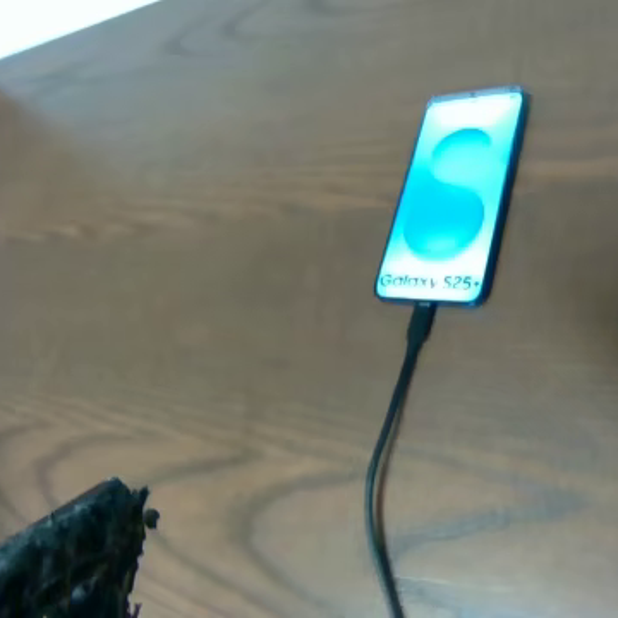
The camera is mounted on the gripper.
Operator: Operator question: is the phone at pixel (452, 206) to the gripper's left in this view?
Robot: no
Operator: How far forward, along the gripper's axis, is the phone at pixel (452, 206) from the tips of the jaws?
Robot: 27.3 cm
